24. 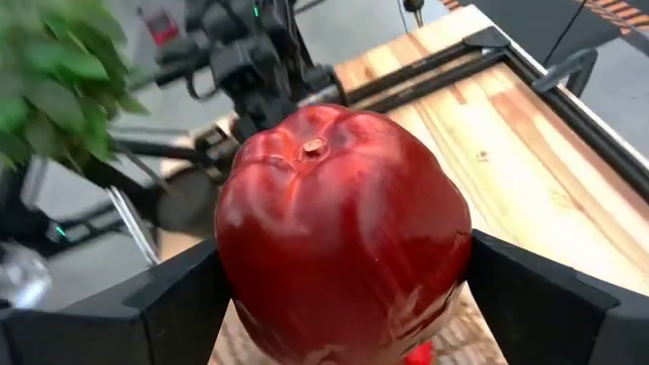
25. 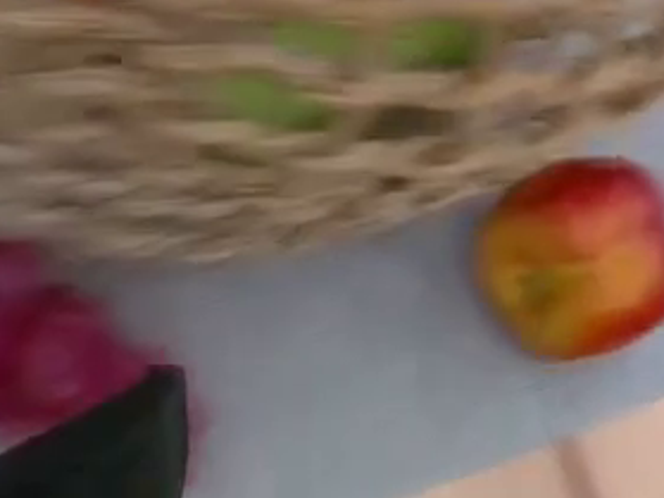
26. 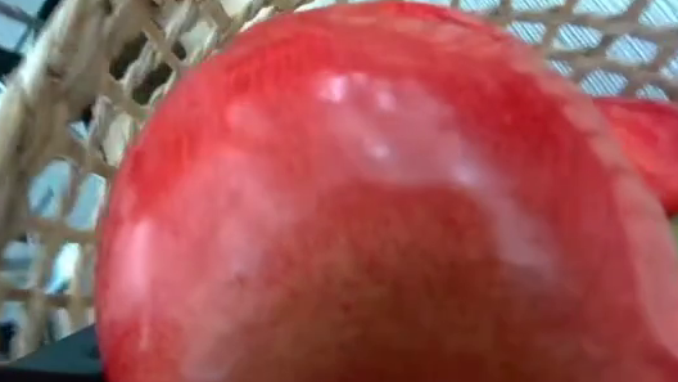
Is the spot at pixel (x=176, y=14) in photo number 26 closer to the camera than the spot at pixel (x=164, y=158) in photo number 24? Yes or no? Yes.
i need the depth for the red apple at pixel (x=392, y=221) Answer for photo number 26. 0.056 metres.
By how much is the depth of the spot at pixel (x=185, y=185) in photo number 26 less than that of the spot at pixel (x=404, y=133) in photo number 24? 0.030 metres.
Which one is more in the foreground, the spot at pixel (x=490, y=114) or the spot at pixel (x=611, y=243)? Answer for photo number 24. The spot at pixel (x=611, y=243).
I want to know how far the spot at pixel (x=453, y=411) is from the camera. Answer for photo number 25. 0.255 metres.
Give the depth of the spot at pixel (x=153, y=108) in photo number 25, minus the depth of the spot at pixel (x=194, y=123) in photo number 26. 0.081 metres.
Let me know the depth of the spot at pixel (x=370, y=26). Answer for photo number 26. 0.065 metres.
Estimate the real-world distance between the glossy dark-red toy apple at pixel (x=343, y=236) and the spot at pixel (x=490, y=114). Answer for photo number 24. 0.547 metres.
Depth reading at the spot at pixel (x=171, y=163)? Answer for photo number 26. 0.062 metres.
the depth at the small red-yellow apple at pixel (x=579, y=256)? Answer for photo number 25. 0.222 metres.
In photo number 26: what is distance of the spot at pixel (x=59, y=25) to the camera 0.100 metres.
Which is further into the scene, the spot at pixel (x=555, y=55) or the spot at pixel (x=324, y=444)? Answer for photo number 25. The spot at pixel (x=324, y=444).
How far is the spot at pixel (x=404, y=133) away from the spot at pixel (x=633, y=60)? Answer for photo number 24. 1.816 metres.
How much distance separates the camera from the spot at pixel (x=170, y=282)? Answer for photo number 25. 0.258 metres.
